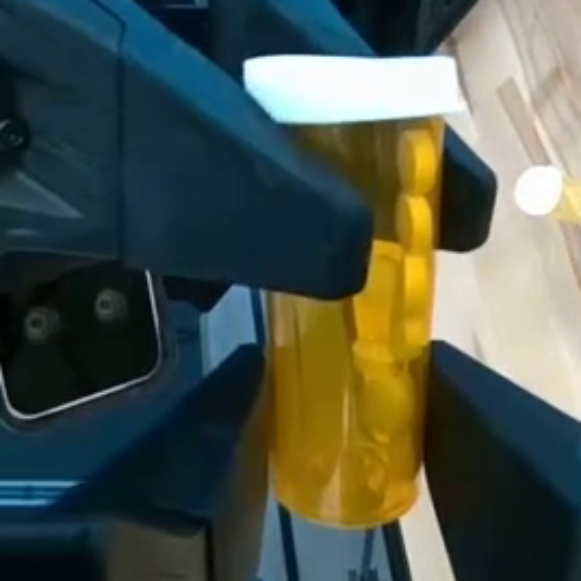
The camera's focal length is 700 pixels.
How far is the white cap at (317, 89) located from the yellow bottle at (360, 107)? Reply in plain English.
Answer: The distance of the white cap at (317, 89) from the yellow bottle at (360, 107) is about 0.006 metres.
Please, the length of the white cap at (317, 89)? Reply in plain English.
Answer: The length of the white cap at (317, 89) is about 0.028 metres.
